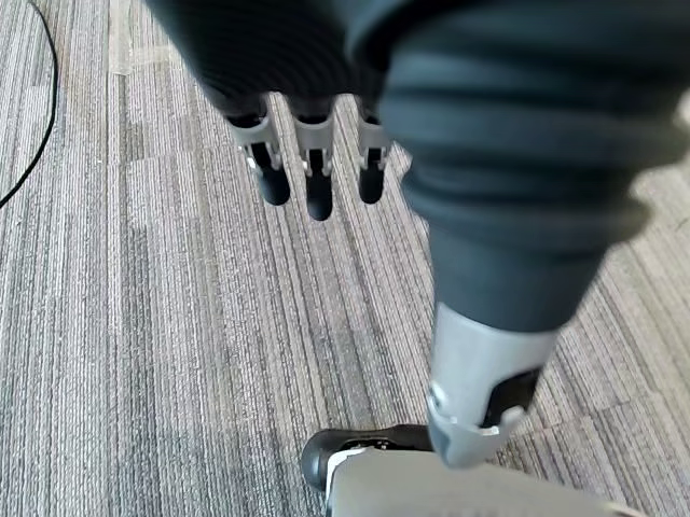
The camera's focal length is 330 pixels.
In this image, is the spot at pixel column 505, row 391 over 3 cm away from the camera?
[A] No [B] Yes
B
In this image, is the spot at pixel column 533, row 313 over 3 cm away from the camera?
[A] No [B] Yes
B
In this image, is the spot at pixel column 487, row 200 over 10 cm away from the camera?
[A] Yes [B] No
B
